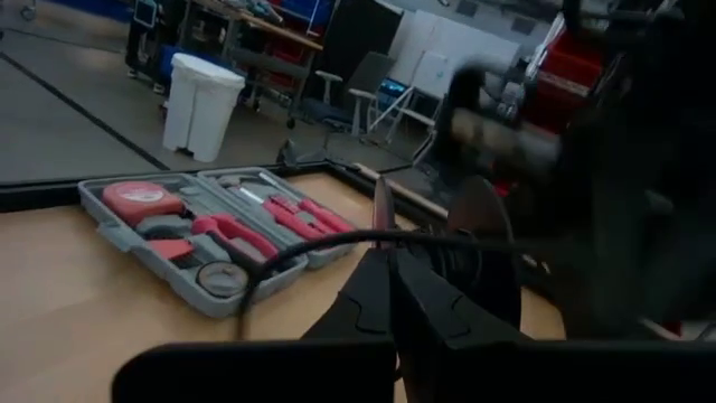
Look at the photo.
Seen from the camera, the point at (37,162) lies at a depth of 1748 millimetres.
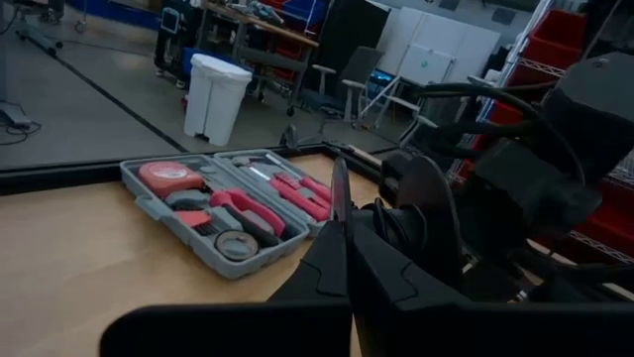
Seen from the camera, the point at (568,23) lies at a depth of 1542 millimetres.
